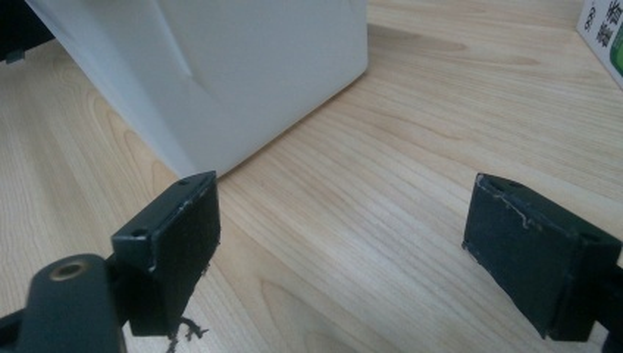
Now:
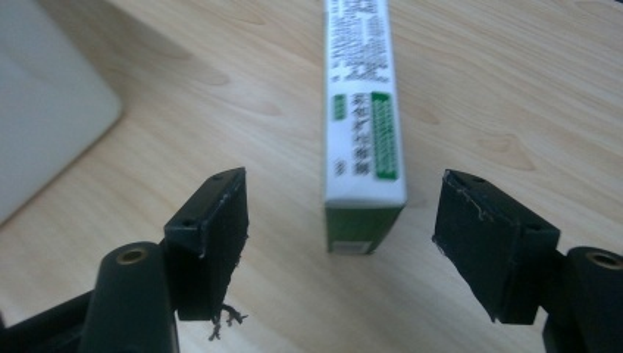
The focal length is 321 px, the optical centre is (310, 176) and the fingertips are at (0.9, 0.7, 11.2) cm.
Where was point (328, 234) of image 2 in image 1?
out of view
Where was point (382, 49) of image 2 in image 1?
out of view
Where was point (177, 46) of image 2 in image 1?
[402, 32]
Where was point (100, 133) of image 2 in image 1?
[348, 83]
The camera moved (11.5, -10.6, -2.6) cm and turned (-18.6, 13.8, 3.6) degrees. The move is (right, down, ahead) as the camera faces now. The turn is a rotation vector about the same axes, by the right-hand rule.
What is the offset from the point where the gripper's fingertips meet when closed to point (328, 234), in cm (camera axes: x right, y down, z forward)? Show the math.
In image 1: out of view, so can't triangulate
Depth by eye ≈ 14.6 cm
Right of the camera = (x - centre x) * depth / focal length = (328 - 310) * 14.6 / 321 = 0.8 cm
Down from the camera = (y - centre y) * depth / focal length = (234 - 176) * 14.6 / 321 = 2.6 cm
From the fingertips = (right, down, depth) - fingertips = (0.8, 2.6, 14.6) - (0.9, 0.7, 11.2) = (-0.1, 1.9, 3.4) cm
Between the fingers? no
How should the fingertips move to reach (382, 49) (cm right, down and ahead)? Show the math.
In image 1: out of view, so can't triangulate
Depth by eye ≈ 13.0 cm
Right of the camera = (x - centre x) * depth / focal length = (382 - 310) * 13.0 / 321 = 2.9 cm
Down from the camera = (y - centre y) * depth / focal length = (49 - 176) * 13.0 / 321 = -5.1 cm
From the fingertips = (right, down, depth) - fingertips = (2.9, -5.1, 13.0) - (0.9, 0.7, 11.2) = (2.0, -5.8, 1.8) cm
Between the fingers? no
